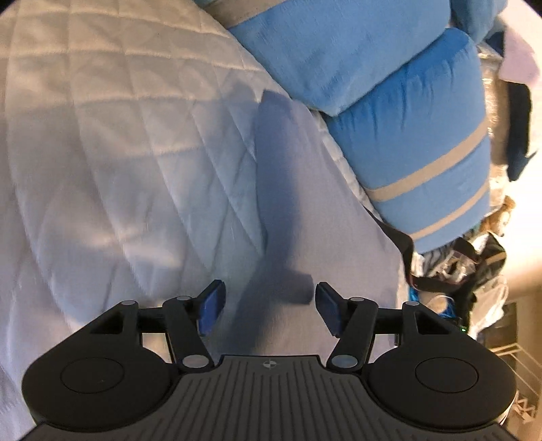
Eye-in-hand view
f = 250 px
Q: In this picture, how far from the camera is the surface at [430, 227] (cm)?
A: Roughly 54.7 cm
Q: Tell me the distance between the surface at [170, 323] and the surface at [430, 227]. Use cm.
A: Roughly 64.8 cm
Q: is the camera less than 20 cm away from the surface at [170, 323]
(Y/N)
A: Y
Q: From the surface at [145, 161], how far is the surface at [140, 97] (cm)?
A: Roughly 4.6 cm
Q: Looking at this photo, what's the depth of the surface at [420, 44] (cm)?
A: Roughly 23.5 cm
